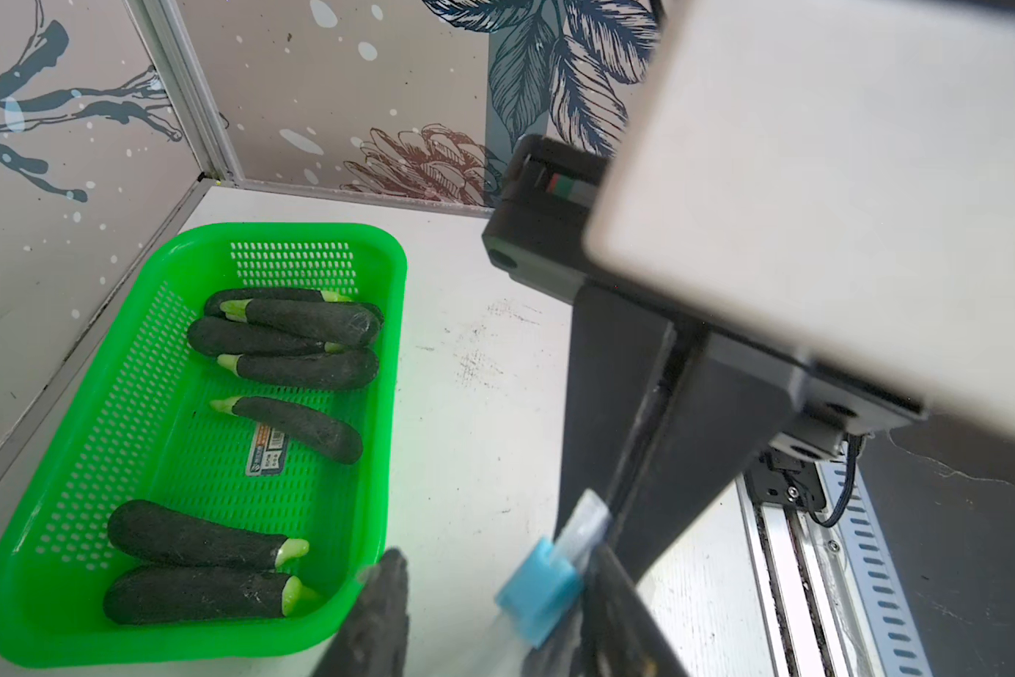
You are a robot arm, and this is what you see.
Operator: Would the green basket go between two walls 60 cm apart?
Robot: Yep.
Operator: Could you tell me how long the green basket is in the real world? Answer in cm. Use a full sentence.
Robot: The length of the green basket is about 37.9 cm.
Operator: Give the depth of the green basket relative to the camera. Answer in cm. Use a full sentence.
Robot: Looking through the camera, the green basket is about 45.7 cm away.
